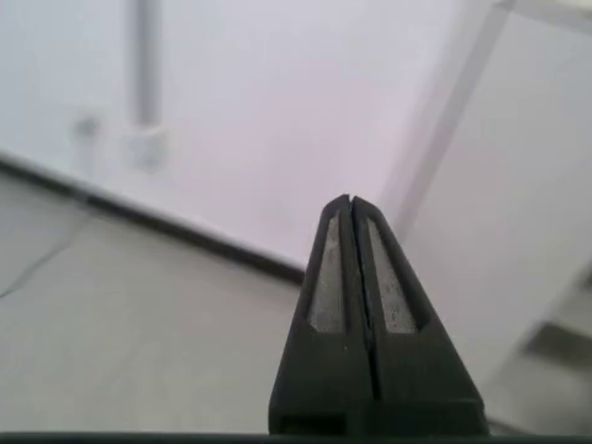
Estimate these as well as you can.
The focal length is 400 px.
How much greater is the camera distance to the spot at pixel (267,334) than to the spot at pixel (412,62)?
0.150 m
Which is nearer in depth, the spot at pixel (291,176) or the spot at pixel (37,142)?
The spot at pixel (291,176)
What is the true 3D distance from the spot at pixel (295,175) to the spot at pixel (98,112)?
0.462 m
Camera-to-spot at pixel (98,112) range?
0.894 m
